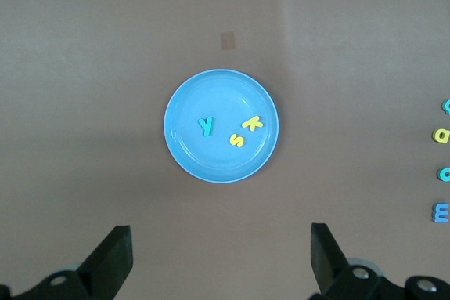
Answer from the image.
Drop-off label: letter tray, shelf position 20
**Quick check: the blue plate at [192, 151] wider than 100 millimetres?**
yes

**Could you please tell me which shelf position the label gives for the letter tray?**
The label gives shelf position 20.

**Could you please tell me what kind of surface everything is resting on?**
A plain, flat greyish-beige surface.

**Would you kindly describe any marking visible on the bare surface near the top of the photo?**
There is a small, faint brownish rectangular patch on the surface.

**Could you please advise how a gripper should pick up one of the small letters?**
Pinch it gently by its edges.

